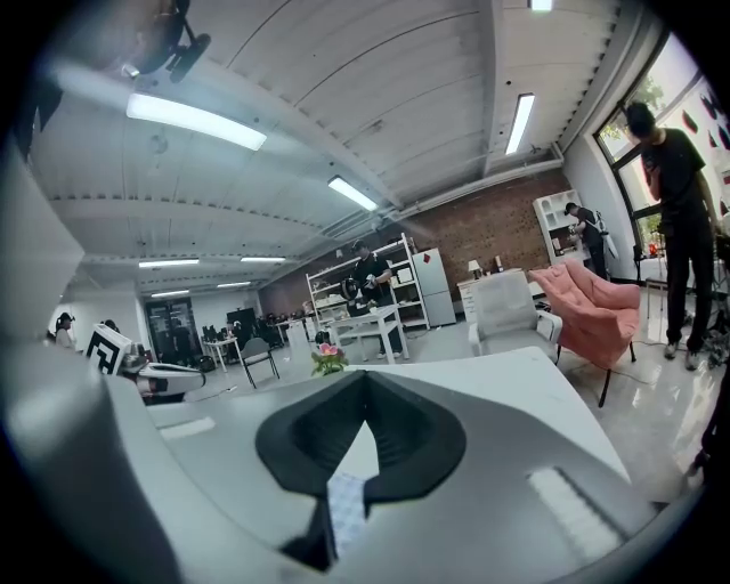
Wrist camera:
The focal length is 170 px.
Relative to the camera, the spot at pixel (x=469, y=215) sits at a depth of 3.18 metres.
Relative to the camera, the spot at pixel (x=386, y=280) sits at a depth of 2.29 metres.
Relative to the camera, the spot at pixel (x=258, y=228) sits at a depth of 3.09 metres.
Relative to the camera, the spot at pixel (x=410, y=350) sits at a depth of 2.52 metres.
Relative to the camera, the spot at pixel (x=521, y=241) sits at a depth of 2.73 metres.
